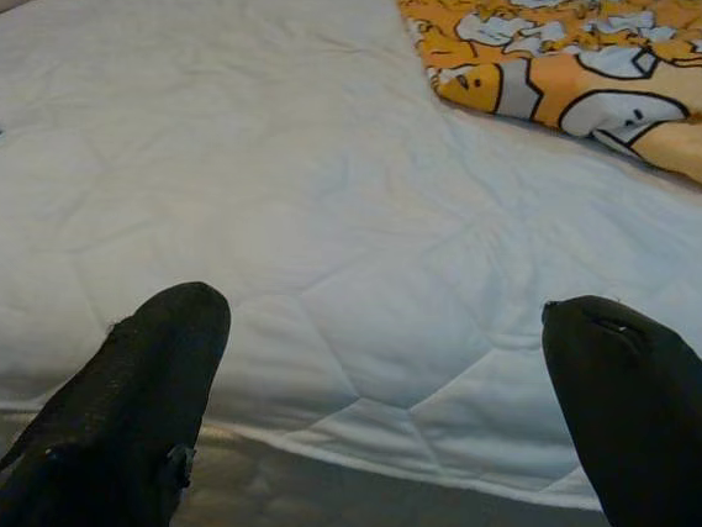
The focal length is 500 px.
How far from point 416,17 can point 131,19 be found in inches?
20.05

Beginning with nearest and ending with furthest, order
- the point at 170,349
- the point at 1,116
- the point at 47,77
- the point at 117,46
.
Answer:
the point at 170,349 < the point at 1,116 < the point at 47,77 < the point at 117,46

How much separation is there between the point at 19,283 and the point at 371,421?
298 mm

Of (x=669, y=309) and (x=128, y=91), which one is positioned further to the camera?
(x=128, y=91)

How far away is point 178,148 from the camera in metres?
0.542

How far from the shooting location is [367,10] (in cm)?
96.8

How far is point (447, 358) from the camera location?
375 millimetres

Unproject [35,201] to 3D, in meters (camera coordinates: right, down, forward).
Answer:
(-0.291, -0.057, 0.460)

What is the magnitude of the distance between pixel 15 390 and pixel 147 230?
0.160 meters

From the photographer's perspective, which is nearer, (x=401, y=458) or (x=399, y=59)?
(x=401, y=458)

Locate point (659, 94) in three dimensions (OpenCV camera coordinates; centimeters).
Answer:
(31.5, -17.2, 51.7)

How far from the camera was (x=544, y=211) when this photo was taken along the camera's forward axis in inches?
18.49

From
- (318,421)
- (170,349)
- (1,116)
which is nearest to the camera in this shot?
(170,349)

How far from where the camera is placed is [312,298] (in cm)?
39.2

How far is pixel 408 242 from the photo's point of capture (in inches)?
17.10

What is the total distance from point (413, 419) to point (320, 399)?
0.236ft

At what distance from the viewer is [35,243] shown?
42.0 cm

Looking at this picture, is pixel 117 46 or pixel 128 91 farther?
pixel 117 46

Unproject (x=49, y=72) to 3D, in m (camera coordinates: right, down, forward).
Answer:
(-0.417, -0.265, 0.694)

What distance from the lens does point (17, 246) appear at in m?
0.416

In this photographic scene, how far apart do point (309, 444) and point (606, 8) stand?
41.12 inches

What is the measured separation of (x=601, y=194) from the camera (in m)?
0.494

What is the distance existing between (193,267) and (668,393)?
38.2 centimetres
